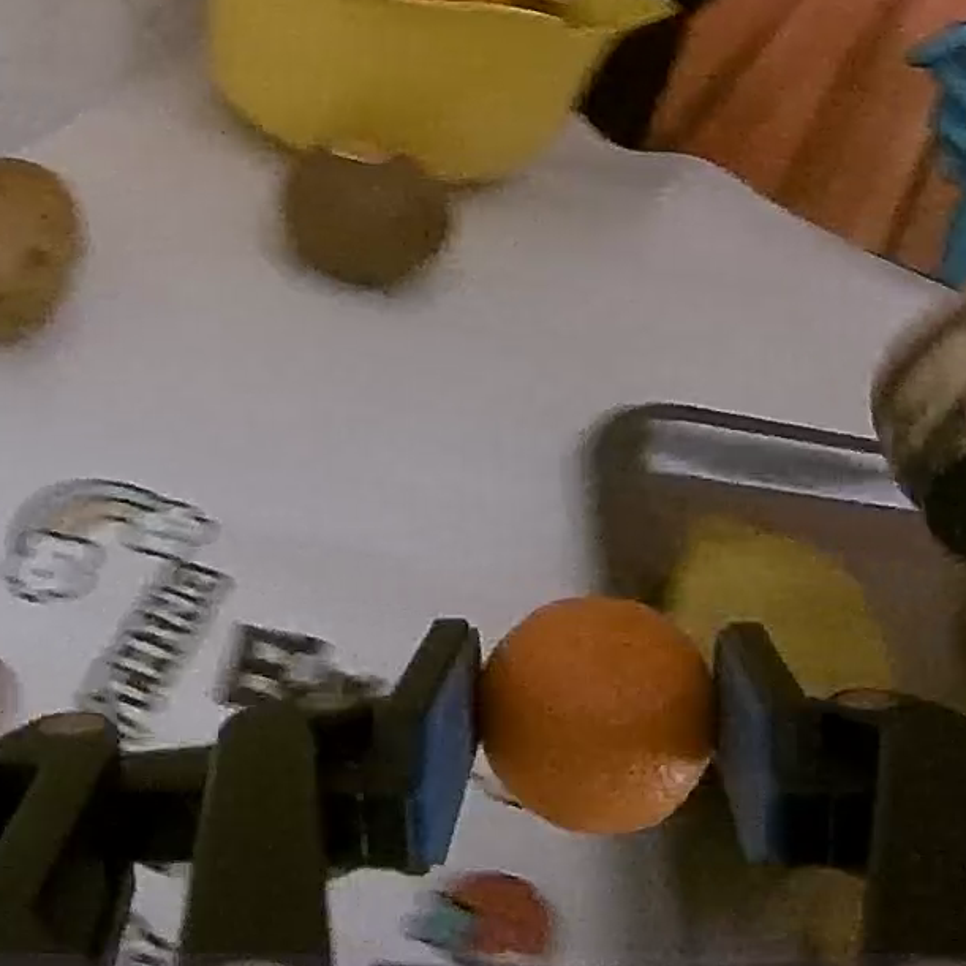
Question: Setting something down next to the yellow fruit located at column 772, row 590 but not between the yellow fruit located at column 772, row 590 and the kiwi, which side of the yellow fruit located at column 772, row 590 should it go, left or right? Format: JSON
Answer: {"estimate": "right"}

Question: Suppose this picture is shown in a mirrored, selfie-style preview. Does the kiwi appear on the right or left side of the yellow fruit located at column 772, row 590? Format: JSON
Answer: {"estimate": "right"}

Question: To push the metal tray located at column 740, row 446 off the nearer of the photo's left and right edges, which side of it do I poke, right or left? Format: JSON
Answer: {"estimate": "left"}

